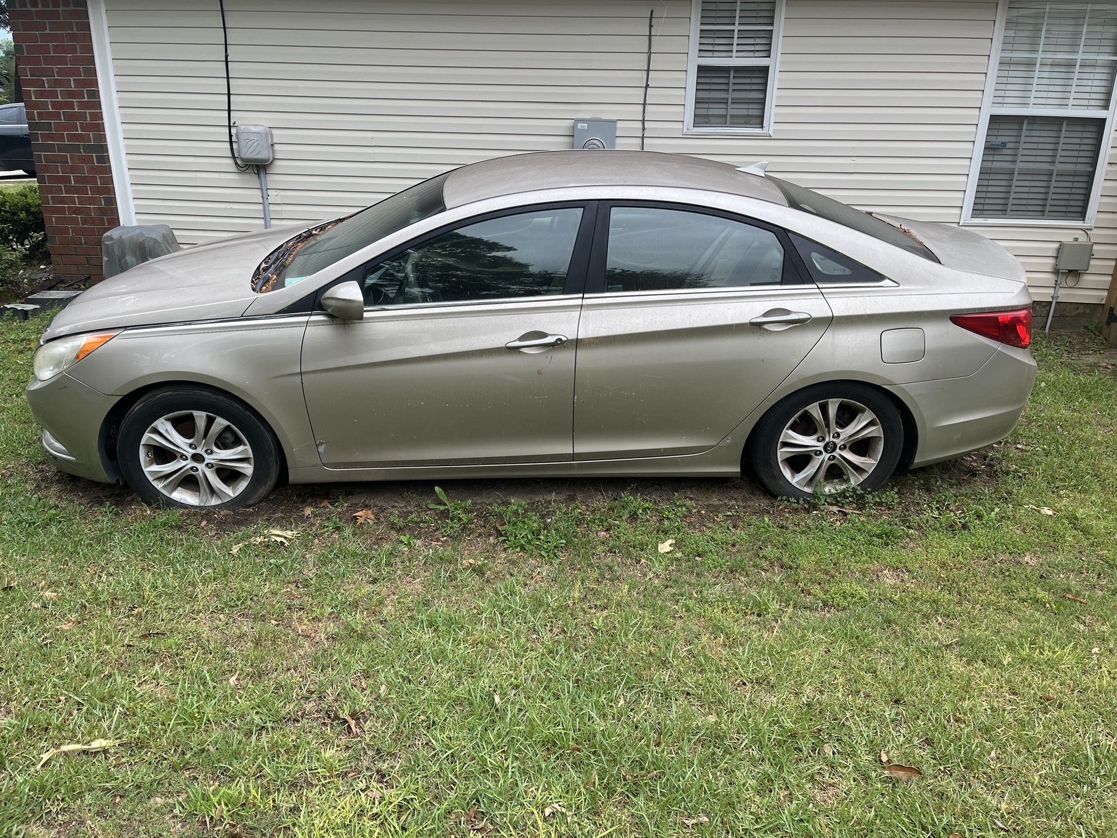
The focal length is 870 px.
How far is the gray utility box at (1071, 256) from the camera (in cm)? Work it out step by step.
Edge pixels: (1056, 256), (1091, 256)
Physical span: about 29.8 cm
Span in pixels = 1091 - 1056 = 35 px
Distance from the camera = focal length * physical span / span in pixels = 870 * 29.8 / 35 = 740.7 cm
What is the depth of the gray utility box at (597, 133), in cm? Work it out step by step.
Edge pixels: (573, 133), (616, 133)
Physical span: about 36.3 cm
Span in pixels = 616 - 573 = 43 px
Distance from the camera = focal length * physical span / span in pixels = 870 * 36.3 / 43 = 734.4 cm
